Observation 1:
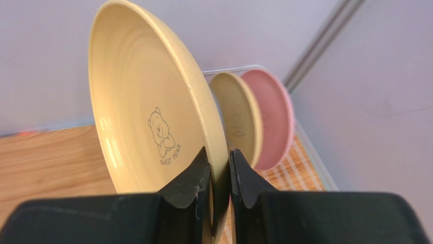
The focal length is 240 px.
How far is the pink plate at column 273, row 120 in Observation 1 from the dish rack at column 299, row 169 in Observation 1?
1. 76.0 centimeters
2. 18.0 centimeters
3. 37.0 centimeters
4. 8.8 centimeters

2.

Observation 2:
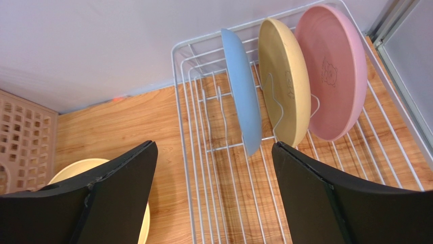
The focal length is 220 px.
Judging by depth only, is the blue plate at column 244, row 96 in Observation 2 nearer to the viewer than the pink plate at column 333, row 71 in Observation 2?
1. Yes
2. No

1.

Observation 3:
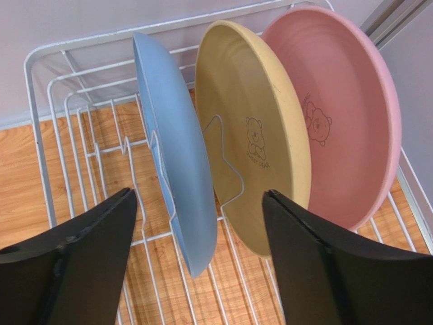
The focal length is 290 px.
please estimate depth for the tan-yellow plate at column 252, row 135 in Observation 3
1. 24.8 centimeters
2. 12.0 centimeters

1.

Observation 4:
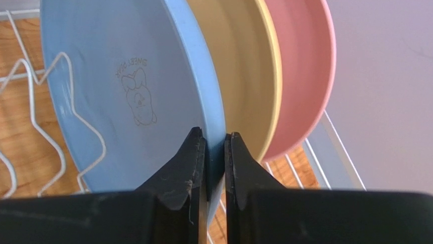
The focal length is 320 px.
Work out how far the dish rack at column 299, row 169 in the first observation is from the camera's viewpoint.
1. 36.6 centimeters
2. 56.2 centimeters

2.

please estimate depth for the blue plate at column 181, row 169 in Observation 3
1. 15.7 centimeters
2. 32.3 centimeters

1.

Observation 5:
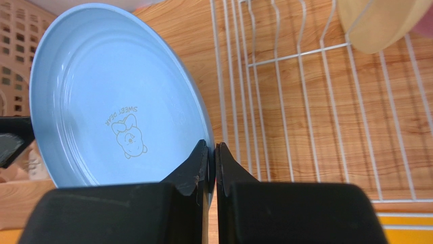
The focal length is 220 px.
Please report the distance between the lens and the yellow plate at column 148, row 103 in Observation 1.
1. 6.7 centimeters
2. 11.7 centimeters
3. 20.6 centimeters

3.

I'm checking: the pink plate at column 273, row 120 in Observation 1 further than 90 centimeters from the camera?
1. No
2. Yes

1.

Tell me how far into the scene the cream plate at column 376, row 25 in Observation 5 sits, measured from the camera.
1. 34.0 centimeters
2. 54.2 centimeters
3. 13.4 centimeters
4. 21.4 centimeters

4.

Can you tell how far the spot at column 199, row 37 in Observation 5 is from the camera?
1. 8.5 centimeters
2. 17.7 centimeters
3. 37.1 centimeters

3.

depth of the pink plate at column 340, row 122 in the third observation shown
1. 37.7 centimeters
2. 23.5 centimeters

2.

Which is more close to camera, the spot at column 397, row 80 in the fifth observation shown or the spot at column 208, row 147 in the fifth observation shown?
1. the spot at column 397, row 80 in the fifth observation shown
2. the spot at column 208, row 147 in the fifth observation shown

2.

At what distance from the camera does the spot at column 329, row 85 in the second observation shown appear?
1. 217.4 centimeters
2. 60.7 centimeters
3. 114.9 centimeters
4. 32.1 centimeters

4.

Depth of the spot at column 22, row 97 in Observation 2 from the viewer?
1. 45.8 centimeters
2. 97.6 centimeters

1.

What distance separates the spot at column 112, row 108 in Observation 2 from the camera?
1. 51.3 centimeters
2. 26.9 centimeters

1.

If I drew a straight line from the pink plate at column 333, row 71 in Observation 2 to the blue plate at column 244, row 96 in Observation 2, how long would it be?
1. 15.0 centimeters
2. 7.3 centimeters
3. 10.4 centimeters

1.

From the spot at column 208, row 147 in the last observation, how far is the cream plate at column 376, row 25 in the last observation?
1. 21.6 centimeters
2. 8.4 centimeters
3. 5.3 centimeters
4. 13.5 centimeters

1.

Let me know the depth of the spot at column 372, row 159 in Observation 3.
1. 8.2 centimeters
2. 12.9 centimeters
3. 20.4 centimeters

3.

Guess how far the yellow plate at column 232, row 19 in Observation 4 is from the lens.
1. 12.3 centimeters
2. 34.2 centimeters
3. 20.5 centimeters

3.

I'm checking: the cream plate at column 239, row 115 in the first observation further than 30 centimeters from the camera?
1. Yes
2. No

1.

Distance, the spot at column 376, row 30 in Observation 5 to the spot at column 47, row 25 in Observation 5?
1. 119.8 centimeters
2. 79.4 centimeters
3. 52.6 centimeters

3.

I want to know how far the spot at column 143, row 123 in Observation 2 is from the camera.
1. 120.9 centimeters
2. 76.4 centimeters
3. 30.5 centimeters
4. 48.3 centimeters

4.

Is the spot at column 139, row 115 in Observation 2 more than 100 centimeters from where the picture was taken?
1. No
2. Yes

1.

